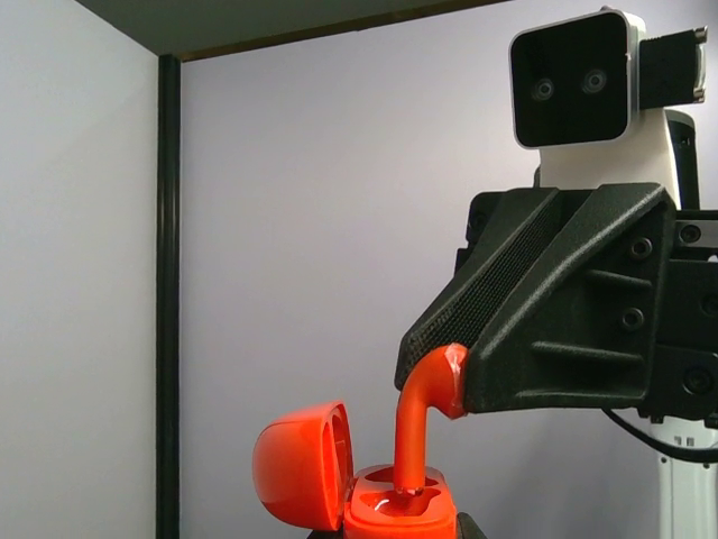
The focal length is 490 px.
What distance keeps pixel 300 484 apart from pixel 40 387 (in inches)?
30.28

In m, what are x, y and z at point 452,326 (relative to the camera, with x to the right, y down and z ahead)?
(0.023, 0.014, 0.118)

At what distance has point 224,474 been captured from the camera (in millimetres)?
896

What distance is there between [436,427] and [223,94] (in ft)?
2.319

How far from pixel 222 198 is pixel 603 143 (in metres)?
0.834

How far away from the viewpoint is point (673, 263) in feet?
0.467

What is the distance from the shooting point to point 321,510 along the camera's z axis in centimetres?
8.7

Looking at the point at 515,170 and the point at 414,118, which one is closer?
the point at 515,170

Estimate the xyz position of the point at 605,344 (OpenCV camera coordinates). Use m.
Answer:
(0.070, 0.021, 0.133)

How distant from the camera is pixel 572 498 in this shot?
2.275 feet

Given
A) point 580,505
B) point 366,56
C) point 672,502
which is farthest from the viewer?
point 366,56

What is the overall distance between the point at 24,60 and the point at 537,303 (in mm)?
822

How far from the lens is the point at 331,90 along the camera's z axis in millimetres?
860

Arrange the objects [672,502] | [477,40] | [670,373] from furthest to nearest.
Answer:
1. [477,40]
2. [672,502]
3. [670,373]

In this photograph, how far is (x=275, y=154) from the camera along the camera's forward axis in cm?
89.1

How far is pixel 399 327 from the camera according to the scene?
799 mm

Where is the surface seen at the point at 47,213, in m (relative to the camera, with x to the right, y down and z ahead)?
(-0.441, -0.079, 0.728)

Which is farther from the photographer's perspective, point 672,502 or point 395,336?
point 395,336

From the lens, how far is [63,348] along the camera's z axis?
2.455 ft

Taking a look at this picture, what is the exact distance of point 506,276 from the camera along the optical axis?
12.8cm

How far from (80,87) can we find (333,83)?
0.394 meters

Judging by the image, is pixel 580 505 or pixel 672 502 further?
pixel 580 505

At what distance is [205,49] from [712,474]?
8.933ft
